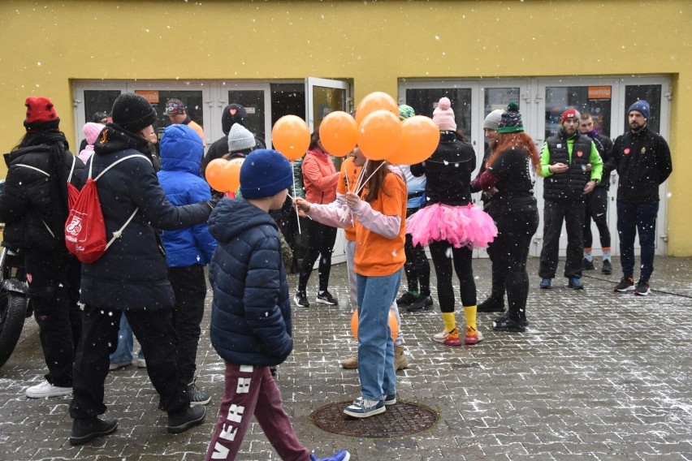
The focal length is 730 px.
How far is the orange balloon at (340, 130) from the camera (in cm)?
507.0
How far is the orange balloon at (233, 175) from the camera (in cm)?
528.1
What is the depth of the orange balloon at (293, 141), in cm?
536.7
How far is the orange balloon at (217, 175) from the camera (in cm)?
539.1
